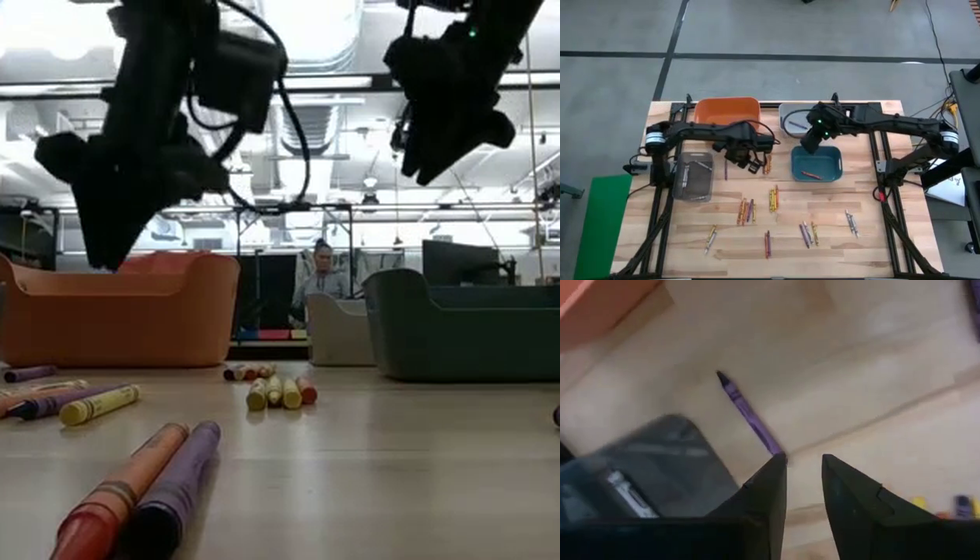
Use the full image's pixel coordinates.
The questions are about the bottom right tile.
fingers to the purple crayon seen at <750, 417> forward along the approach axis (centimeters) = 9.6
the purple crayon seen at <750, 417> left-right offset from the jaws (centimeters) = 3.5 to the left
